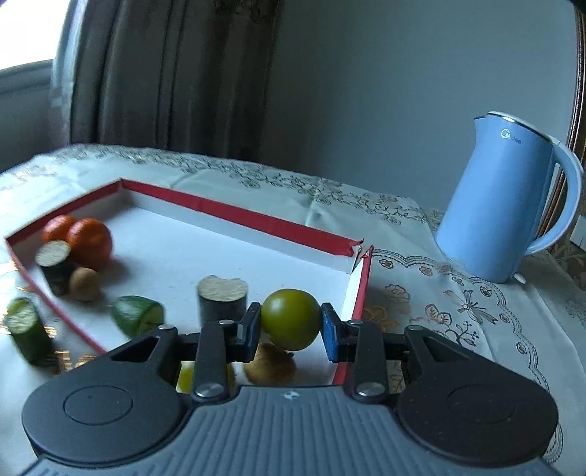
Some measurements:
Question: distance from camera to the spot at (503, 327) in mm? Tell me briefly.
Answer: 226 millimetres, roughly.

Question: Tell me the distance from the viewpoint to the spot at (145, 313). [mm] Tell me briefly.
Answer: 147 millimetres.

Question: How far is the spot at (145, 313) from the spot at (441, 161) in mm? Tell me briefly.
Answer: My estimate is 1018 millimetres.

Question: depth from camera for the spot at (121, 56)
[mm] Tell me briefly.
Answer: 527 millimetres, roughly.

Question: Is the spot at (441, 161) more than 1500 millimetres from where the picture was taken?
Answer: no

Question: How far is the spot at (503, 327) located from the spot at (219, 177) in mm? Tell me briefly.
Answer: Best guess: 457 millimetres.

